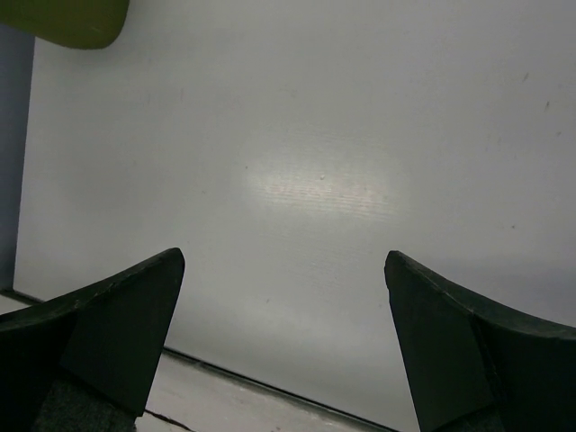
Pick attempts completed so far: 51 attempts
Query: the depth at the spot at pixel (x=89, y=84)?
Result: 59.8 cm or so.
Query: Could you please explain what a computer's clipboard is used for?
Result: It temporarily holds copied or cut content so that it can be pasted elsewhere.
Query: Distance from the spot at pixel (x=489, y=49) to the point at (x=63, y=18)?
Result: Estimated: 56.0 cm.
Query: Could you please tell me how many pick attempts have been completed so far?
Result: 51 attempts
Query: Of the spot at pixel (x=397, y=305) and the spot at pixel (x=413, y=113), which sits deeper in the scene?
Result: The spot at pixel (x=413, y=113) is farther.
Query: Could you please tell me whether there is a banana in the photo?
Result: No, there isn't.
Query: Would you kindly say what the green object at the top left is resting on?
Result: The pale flat surface
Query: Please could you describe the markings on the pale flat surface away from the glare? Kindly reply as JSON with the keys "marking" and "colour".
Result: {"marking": "small scattered specks", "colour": "dark"}
